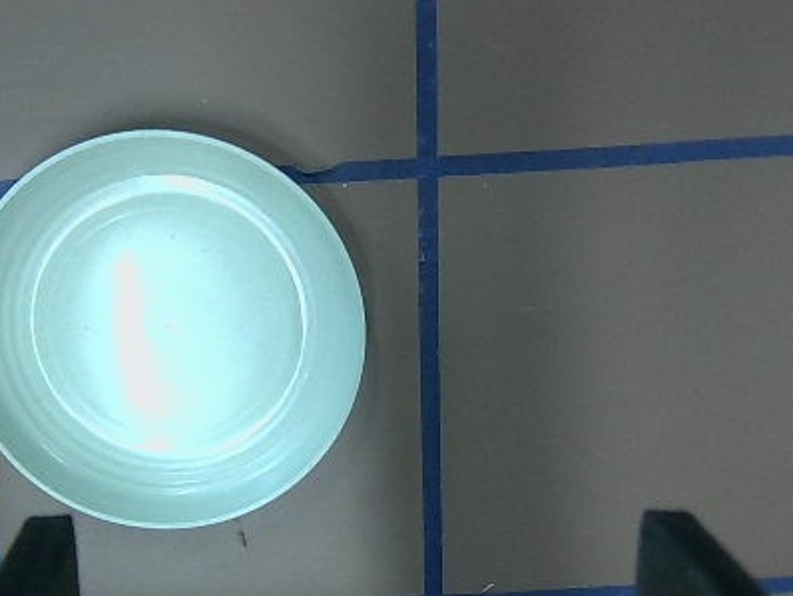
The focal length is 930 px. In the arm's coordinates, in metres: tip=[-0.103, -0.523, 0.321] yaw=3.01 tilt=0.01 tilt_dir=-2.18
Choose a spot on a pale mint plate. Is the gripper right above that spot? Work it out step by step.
Pale mint plate: pixel (160, 317)
Where the gripper would land: (323, 263)
Error right in the image ≈ -0.082 m
Error up in the image ≈ -0.029 m
Image right, in the arm's axes = (cos(yaw), sin(yaw)) = (cos(3.01), sin(3.01)) = (-0.991, 0.131)
Image up, in the arm's axes = (-sin(yaw), cos(yaw)) = (-0.131, -0.991)
Move = error right × image right + error up × image up = -0.082 × (-0.991, 0.131) + (-0.029) × (-0.131, -0.991) = (0.085, 0.018) m
Target = tip + move = (-0.103, -0.523) + (0.085, 0.018) = (-0.018, -0.505) m
Distance to move = √(0.085² + 0.018²) = 0.087 m
Lined up (within 0.02 m)? 0.087 ≥ 0.02, so no
